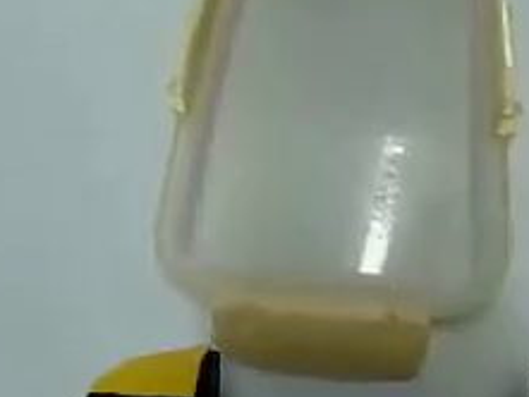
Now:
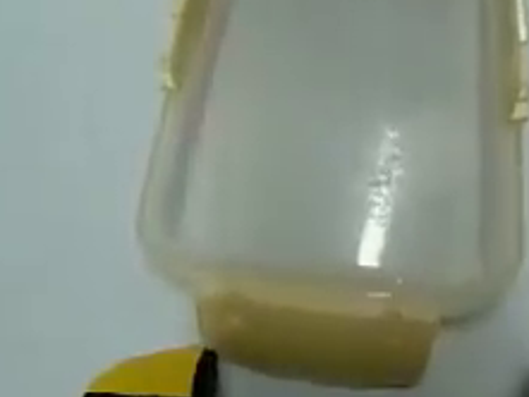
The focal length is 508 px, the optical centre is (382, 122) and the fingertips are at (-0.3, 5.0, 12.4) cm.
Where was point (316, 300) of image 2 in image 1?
[320, 307]
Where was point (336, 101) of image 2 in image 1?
[336, 117]
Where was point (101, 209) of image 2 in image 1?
[117, 225]
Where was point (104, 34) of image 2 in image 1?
[114, 57]
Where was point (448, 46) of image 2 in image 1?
[441, 65]
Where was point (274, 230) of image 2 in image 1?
[279, 243]
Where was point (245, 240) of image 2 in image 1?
[253, 252]
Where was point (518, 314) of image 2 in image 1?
[511, 311]
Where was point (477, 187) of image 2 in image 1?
[468, 199]
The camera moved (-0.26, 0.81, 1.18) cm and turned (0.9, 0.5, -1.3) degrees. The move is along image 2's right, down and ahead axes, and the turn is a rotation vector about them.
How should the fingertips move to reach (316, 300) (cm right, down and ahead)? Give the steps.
Same point in image 1: (320, 307)
Lens distortion: small
With the camera's turn undone = (320, 307) rotated by (-0.9, -0.5, 1.3) degrees = (311, 315)
Disparity in y = 315 − 300 = 15 px
Pixels from centre = 315 − 122 = 193 px
Depth = (focal length × move down − pixels from centre × move ahead) ÷ disparity = (508 × 0.81 − 193 × 1.18) ÷ 15 = (411.48 − 227.74) ÷ 15 = 183.74 ÷ 15 = 12.2 cm
Right of the camera ≈ -1.6 cm
Down from the camera ≈ 4.5 cm
From the fingertips = (right, down, depth) − fingertips = (-1.6, 4.5, 12.2) − (-0.3, 5.0, 12.4) = (-1.3, -0.5, -0.2) cm
Would closing now pinch that exact spot? yes
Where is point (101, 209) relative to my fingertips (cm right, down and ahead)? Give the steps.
Same point in image 1: (117, 225)
Lens distortion: large, but it has little effect on this depth
With the camera's turn undone = (117, 225) rotated by (-0.9, -0.5, 1.3) degrees = (108, 228)
Disparity in y = 228 − 209 = 19 px
Pixels from centre = 228 − 122 = 106 px
Depth = (focal length × move down − pixels from centre × move ahead) ÷ disparity = (508 × 0.81 − 106 × 1.18) ÷ 19 = (411.48 − 125.08) ÷ 19 = 286.4 ÷ 19 = 15.1 cm
Right of the camera ≈ -9.5 cm
Down from the camera ≈ 2.9 cm
From the fingertips = (right, down, depth) − fingertips = (-9.5, 2.9, 15.1) − (-0.3, 5.0, 12.4) = (-9.2, -2.1, 2.7) cm
Would closing now pinch that exact spot? no
